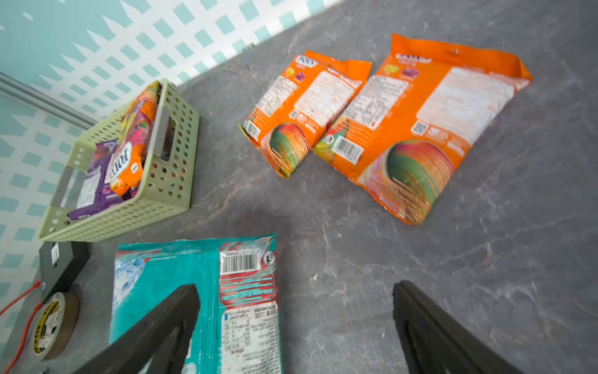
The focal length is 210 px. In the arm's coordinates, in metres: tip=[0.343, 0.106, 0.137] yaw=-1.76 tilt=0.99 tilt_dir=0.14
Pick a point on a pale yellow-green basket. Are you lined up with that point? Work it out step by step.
Pale yellow-green basket: pixel (163, 198)
Where the gripper would land if lowered vertically: (353, 295)
Gap right in the image ≈ -0.248 m
Gap up in the image ≈ 0.112 m
Image right, in the arm's axes = (cos(yaw), sin(yaw)) = (cos(-1.76), sin(-1.76)) = (-0.188, -0.982)
Image up, in the arm's axes = (-sin(yaw), cos(yaw)) = (0.982, -0.188)
Move = gap right × image right + gap up × image up = -0.248 × (-0.188, -0.982) + 0.112 × (0.982, -0.188) = (0.157, 0.222) m
Goal = tip + move = (0.343, 0.106) + (0.157, 0.222) = (0.500, 0.328) m
Distance to move = √(0.157² + 0.222²) = 0.272 m
Lined up (within 0.02 m)? 0.272 ≥ 0.02, so no
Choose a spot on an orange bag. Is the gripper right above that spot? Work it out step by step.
Orange bag: pixel (399, 141)
Where the gripper would land if lowered vertically: (353, 295)
Gap right in the image ≈ 0.065 m
Gap up in the image ≈ 0.132 m
Image right, in the arm's axes = (cos(yaw), sin(yaw)) = (cos(-1.76), sin(-1.76)) = (-0.188, -0.982)
Image up, in the arm's axes = (-sin(yaw), cos(yaw)) = (0.982, -0.188)
Move = gap right × image right + gap up × image up = 0.065 × (-0.188, -0.982) + 0.132 × (0.982, -0.188) = (0.117, -0.089) m
Goal = tip + move = (0.343, 0.106) + (0.117, -0.089) = (0.460, 0.017) m
Distance to move = √(0.117² + (-0.089)²) = 0.147 m
Lined up (within 0.02 m)? 0.147 ≥ 0.02, so no
